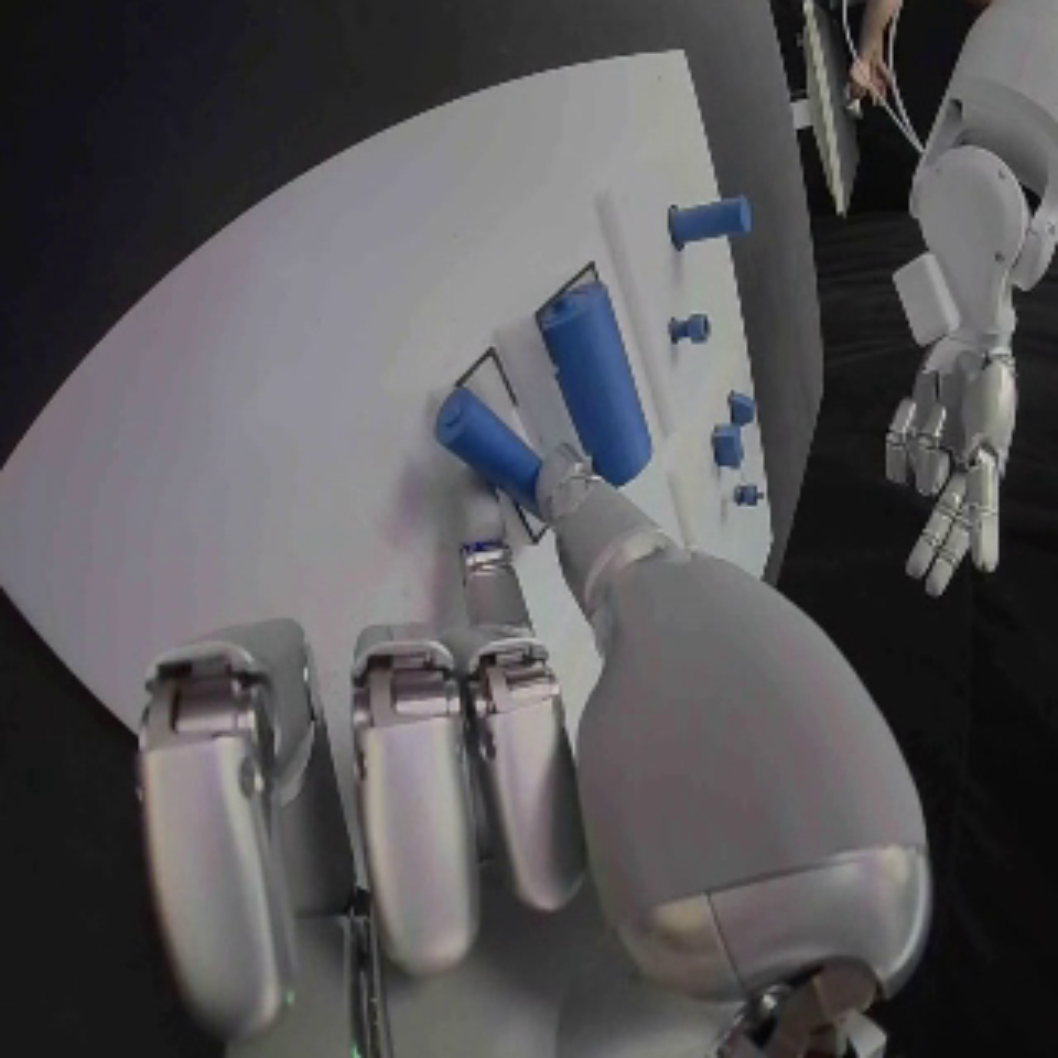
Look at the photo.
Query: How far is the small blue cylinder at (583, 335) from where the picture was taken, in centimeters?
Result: 14.2 cm
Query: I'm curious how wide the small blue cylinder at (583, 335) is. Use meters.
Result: 0.025 m
